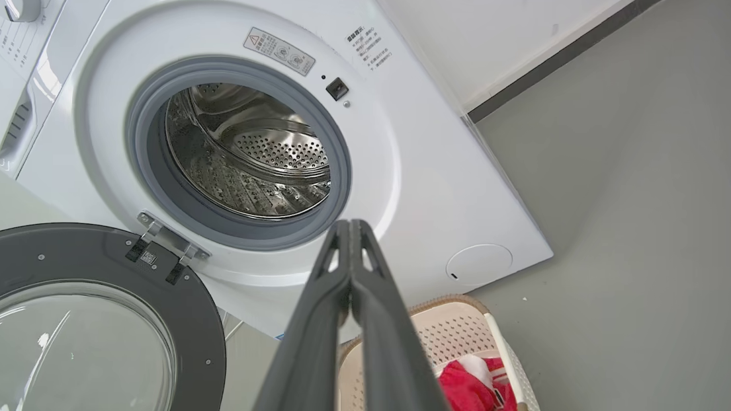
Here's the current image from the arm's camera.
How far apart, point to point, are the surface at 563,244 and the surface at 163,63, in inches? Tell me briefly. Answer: 28.1 inches
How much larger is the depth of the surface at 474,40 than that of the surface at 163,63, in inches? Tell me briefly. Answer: 20.5 inches, approximately.
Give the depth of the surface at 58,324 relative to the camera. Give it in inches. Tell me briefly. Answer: About 16.3 inches from the camera.
